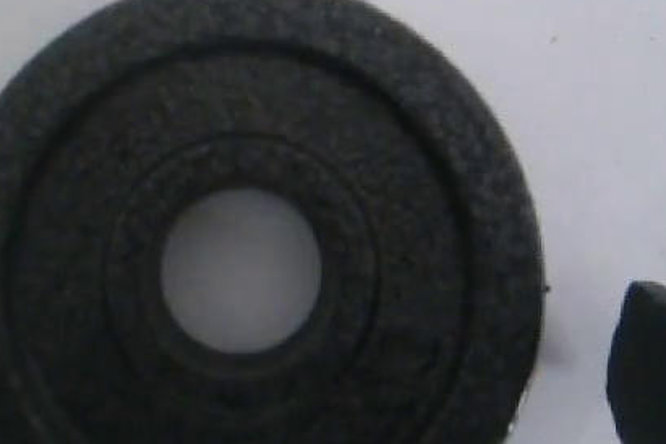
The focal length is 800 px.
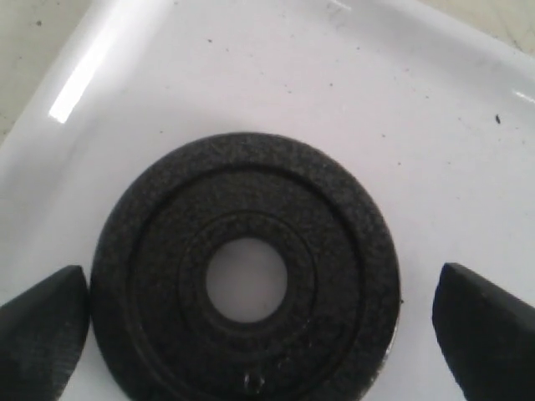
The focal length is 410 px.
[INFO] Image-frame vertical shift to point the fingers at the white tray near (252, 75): up
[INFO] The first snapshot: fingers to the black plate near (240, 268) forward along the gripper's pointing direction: 0.9 cm
